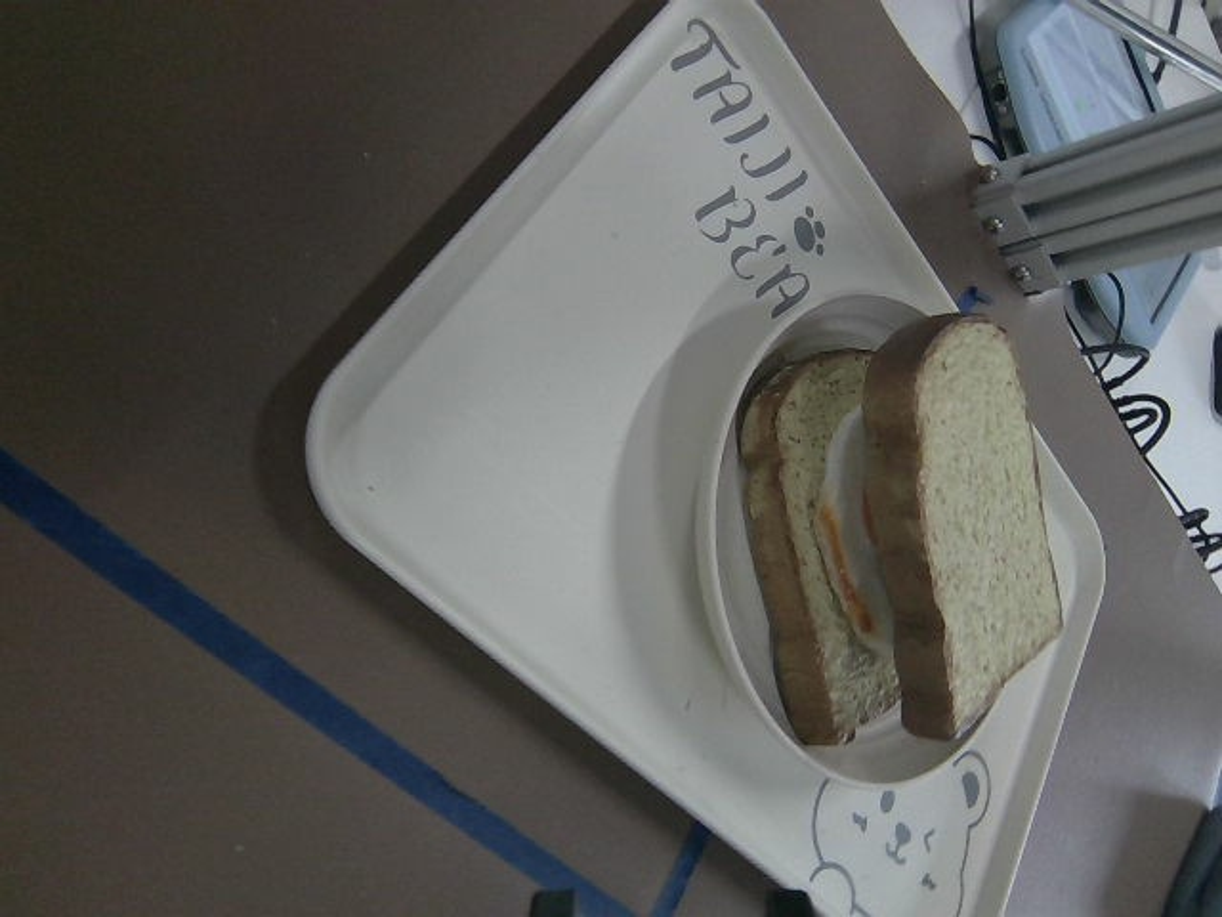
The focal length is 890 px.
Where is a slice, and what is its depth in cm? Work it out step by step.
Pixel: (951, 476)
Edges: (927, 320), (988, 705)
Span in pixels = sqrt((988 - 927)^2 + (705 - 320)^2) = 390 px
Real span: about 14.4 cm
Depth = focal length * real span / span in pixels = 890 * 14.4 / 390 = 32.9 cm
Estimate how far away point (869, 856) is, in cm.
36.5
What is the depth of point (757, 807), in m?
0.330
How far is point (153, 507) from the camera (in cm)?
22.1
